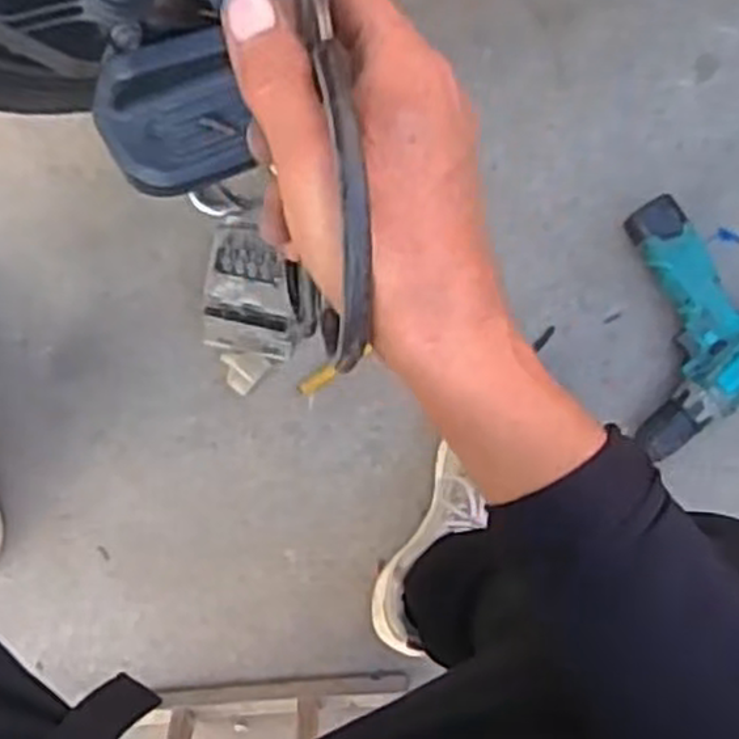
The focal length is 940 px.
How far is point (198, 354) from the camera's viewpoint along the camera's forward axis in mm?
930

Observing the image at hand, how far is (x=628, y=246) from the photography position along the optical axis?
2.870 feet

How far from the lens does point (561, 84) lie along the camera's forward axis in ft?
2.976

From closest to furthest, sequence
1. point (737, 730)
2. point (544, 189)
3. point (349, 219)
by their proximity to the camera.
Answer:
1. point (349, 219)
2. point (737, 730)
3. point (544, 189)

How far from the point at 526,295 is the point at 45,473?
1.611ft

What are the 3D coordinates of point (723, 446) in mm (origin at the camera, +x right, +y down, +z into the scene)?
(338, 76, 876)

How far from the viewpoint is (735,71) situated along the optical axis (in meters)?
0.891

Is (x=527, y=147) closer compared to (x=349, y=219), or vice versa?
(x=349, y=219)

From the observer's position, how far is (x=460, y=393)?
0.987 feet

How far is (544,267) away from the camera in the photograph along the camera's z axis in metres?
0.893

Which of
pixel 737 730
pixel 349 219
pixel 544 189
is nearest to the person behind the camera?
pixel 349 219

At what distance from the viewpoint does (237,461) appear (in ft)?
2.983

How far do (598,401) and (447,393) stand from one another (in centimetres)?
60.4

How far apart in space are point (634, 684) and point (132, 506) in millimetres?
676

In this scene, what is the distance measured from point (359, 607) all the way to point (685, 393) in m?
0.361

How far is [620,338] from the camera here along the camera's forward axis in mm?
873

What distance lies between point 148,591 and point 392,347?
677 millimetres

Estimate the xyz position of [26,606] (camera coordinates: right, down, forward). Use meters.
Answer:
(-0.330, 0.233, 0.899)

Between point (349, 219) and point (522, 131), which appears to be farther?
point (522, 131)

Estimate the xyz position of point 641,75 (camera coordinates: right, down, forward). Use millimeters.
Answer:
(248, -256, 901)

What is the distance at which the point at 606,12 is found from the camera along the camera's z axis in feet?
2.980

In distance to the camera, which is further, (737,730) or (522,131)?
(522,131)

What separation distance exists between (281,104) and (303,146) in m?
0.016
